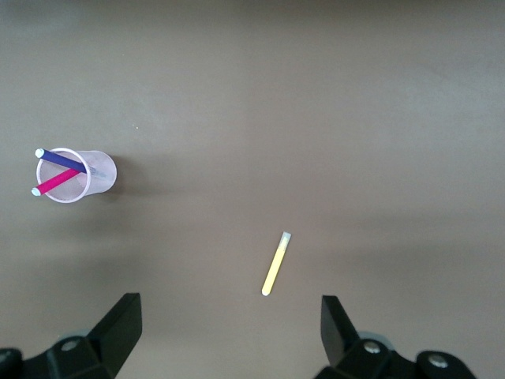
> gripper-frame offset to the purple pen near column 61, row 160? [millimetres] Roughly is fine. Digits only. Positive means right and up and forward.
(-289, 70, 323)
